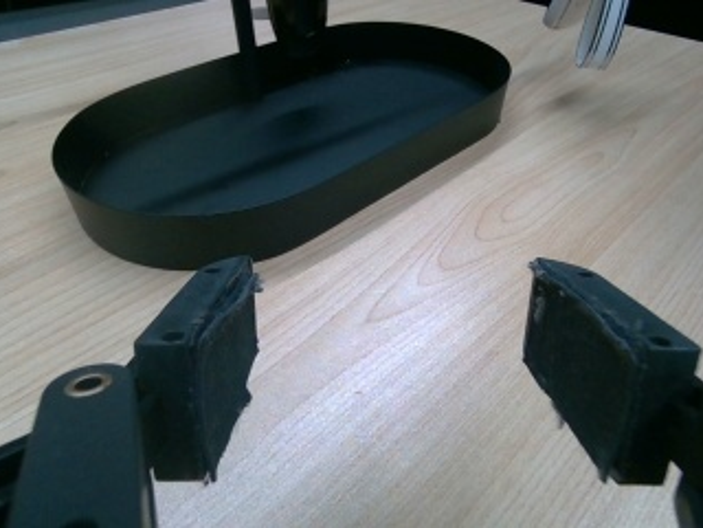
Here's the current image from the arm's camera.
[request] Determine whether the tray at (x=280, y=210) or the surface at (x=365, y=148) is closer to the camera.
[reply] tray at (x=280, y=210)
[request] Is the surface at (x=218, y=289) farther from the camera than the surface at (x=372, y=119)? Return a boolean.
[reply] false
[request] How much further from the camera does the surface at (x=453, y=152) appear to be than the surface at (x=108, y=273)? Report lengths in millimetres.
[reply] 77
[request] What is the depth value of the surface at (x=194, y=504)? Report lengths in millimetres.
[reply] 140
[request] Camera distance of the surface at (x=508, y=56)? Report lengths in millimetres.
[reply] 418
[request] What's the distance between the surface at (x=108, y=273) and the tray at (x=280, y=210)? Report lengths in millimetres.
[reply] 82
